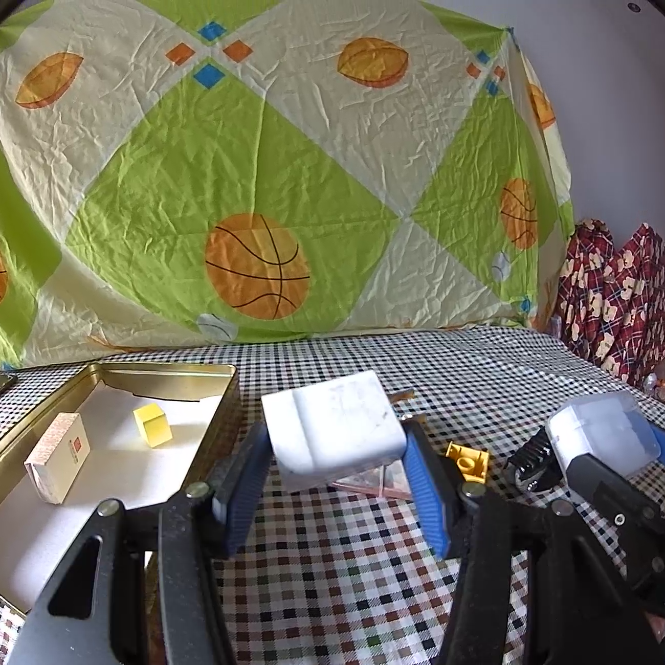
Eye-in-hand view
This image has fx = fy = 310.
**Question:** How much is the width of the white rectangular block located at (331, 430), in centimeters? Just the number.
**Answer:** 4.6

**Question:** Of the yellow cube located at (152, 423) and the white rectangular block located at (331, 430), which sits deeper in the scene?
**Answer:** yellow cube

